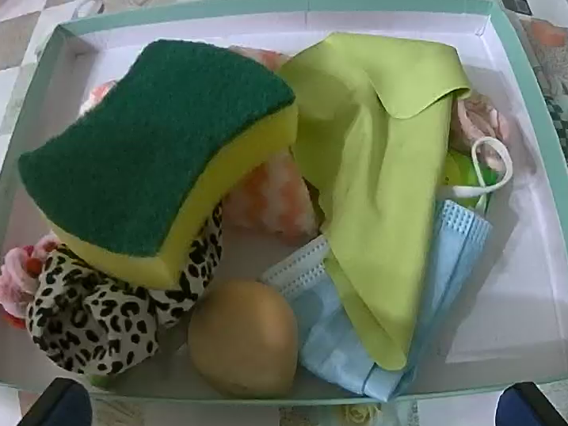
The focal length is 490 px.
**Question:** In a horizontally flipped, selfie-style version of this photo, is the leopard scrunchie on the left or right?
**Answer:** right

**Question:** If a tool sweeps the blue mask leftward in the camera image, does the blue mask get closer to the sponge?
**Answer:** yes

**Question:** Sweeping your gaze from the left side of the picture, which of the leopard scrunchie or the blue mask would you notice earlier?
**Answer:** the leopard scrunchie

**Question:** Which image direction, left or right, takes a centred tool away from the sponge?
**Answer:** right

